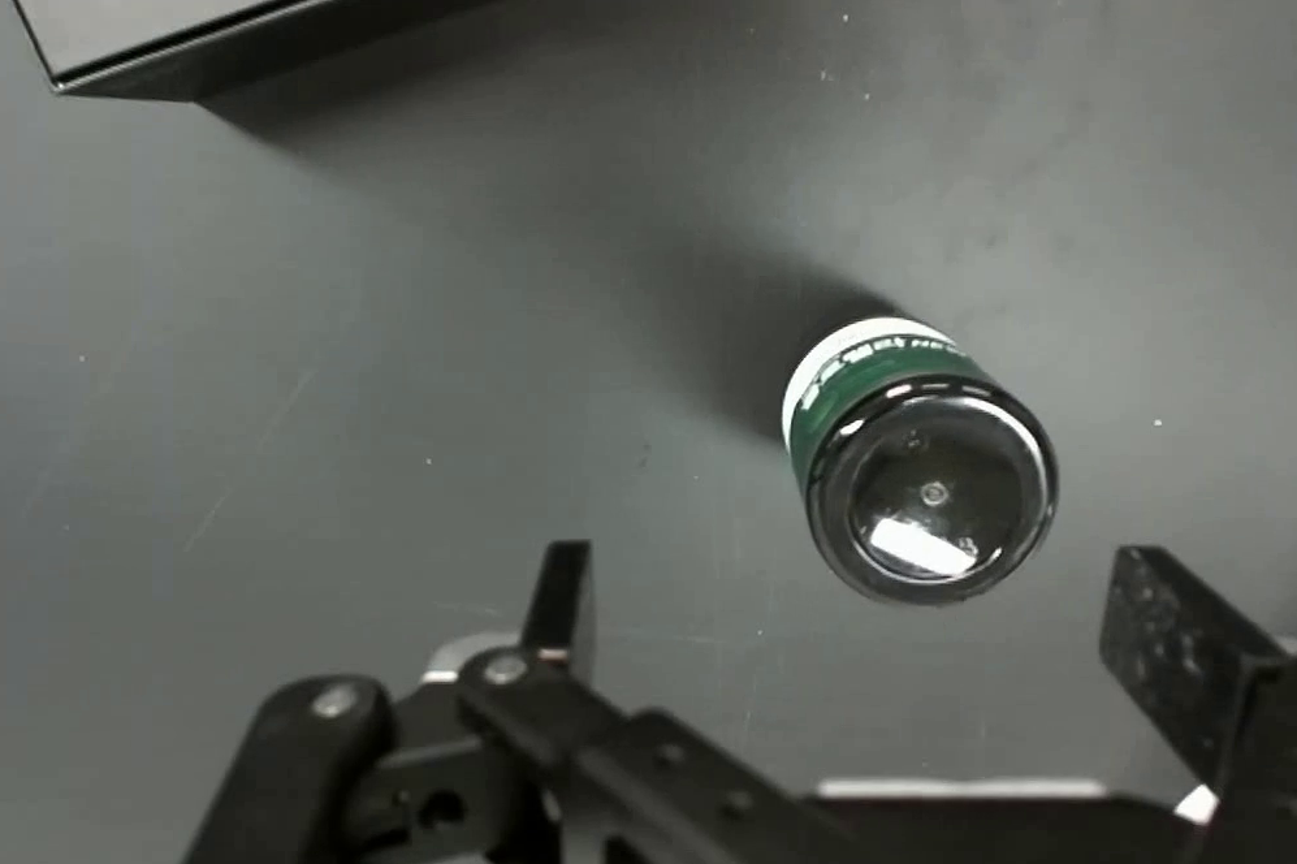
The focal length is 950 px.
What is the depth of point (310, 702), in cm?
10.5
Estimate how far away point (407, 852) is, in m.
0.114
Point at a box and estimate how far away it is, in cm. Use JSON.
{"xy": [126, 47], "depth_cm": 24.6}
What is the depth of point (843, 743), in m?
0.402
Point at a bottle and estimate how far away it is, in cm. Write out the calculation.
Location: (917, 448)
Opposite edges: (824, 557), (989, 376)
Size in the image = √((989 − 824)² + (557 − 376)²) = 245 px
True size ≈ 6.0 cm
Distance = focal length × true size / size in the image = 950 × 6.0 / 245 = 23.3 cm
